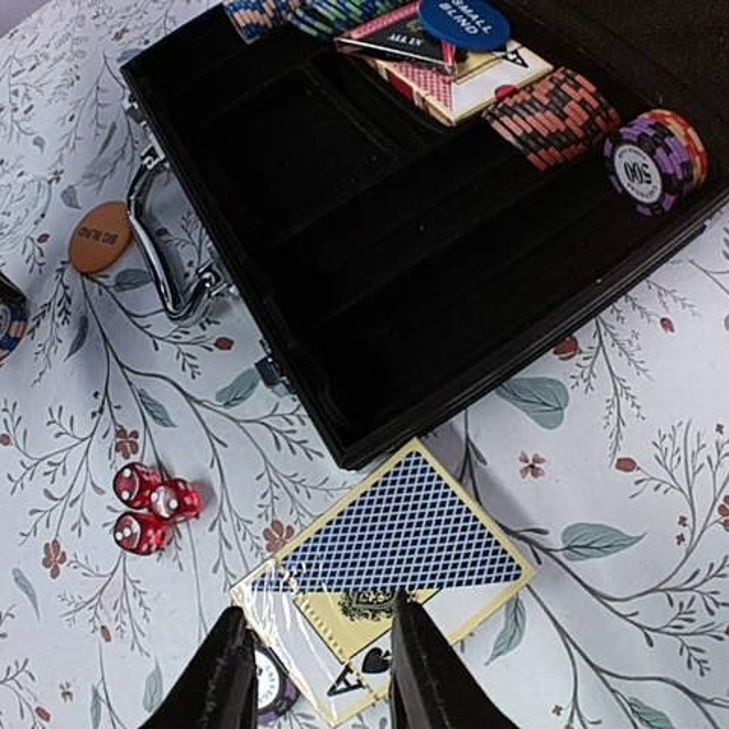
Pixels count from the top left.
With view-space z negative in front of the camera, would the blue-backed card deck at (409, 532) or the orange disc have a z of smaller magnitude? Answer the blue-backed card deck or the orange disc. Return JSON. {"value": "the blue-backed card deck"}
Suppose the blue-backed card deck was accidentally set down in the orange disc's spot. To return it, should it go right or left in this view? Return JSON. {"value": "right"}
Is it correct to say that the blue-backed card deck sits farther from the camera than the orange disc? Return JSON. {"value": "no"}
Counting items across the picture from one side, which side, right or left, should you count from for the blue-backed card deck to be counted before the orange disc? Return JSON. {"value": "right"}
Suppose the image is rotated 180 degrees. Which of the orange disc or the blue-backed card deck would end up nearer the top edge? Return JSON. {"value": "the blue-backed card deck"}
